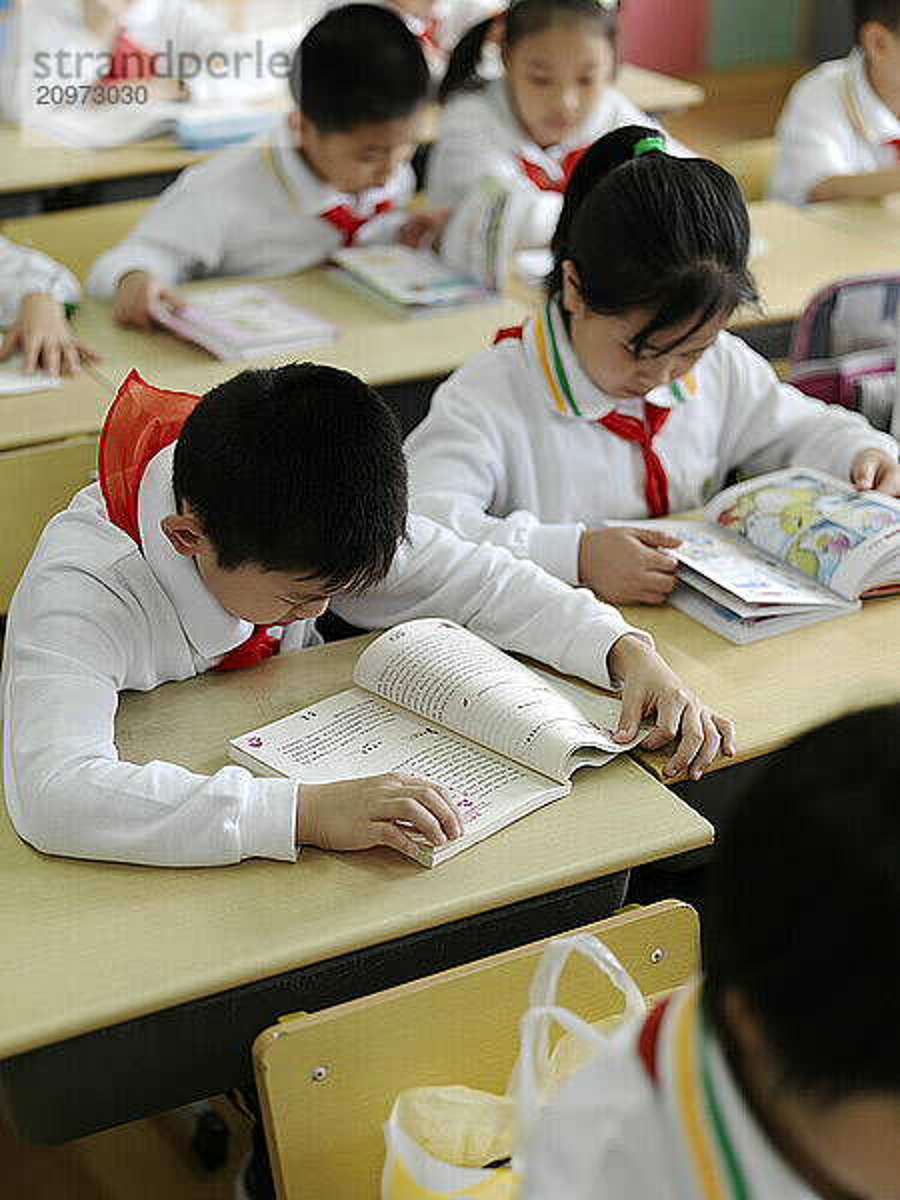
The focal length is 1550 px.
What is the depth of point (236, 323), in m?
2.55
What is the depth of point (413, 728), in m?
1.45
